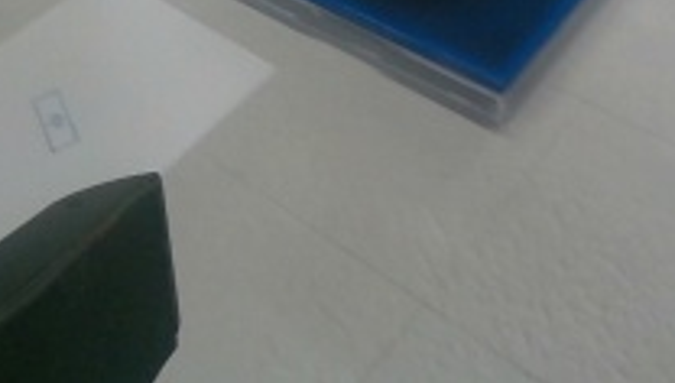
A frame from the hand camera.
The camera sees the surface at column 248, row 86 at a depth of 0.27 m.
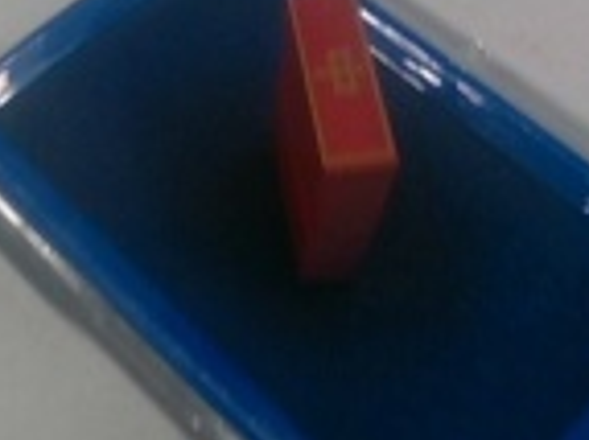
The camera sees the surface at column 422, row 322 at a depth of 0.16 m.
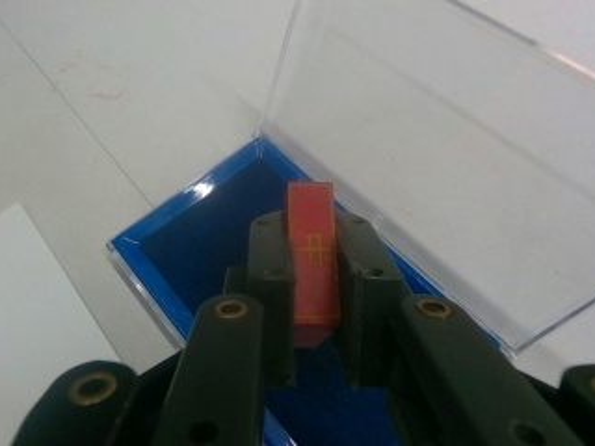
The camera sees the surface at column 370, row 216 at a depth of 0.19 m.
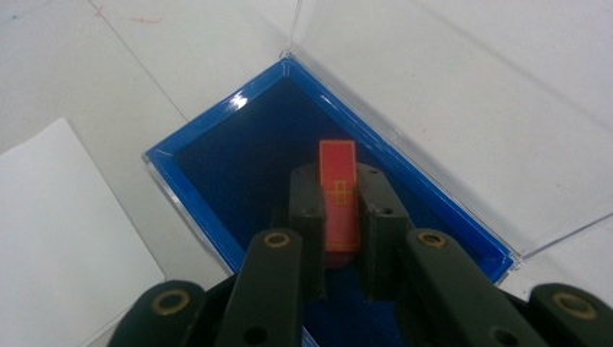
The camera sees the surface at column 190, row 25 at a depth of 0.19 m.
